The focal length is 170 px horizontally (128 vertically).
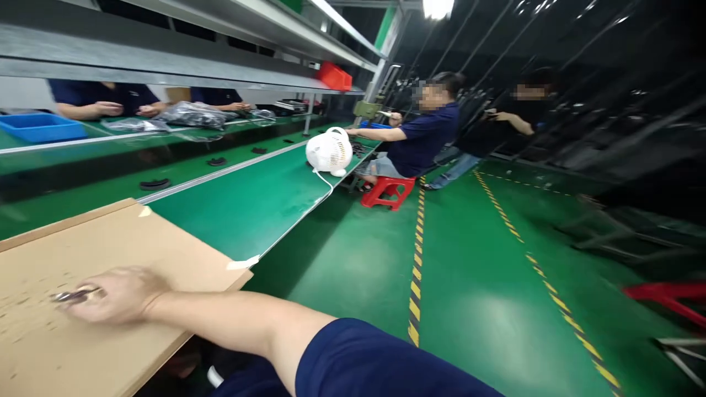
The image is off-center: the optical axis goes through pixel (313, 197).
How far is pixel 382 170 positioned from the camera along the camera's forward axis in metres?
1.479

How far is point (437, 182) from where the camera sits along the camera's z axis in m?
2.476

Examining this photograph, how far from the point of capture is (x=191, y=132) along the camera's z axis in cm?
115.1

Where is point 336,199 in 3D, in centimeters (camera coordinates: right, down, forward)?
(23.7, 3.2, 177.2)

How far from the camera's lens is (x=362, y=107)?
132.7cm

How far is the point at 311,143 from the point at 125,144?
1178mm

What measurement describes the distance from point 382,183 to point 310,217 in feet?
2.748

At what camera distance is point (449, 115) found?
104.2 cm

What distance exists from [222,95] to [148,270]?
6.234ft

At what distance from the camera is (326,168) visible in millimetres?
788

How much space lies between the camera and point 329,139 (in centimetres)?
68.8

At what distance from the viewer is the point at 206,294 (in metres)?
0.294

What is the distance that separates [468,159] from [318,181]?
202.8 cm

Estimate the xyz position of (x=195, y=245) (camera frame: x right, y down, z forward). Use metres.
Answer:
(-0.280, 0.150, 0.410)

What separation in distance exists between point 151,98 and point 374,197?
1982mm

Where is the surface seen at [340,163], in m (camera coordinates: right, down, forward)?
(0.113, -0.189, 0.735)

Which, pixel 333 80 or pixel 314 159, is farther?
pixel 333 80

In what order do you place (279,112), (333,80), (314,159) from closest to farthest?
1. (314,159)
2. (333,80)
3. (279,112)

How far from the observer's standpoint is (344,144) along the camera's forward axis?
686mm

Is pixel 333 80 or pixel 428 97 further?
pixel 333 80

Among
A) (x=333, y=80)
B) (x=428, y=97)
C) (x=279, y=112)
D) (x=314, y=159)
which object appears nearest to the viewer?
(x=314, y=159)

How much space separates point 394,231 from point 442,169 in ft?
4.792
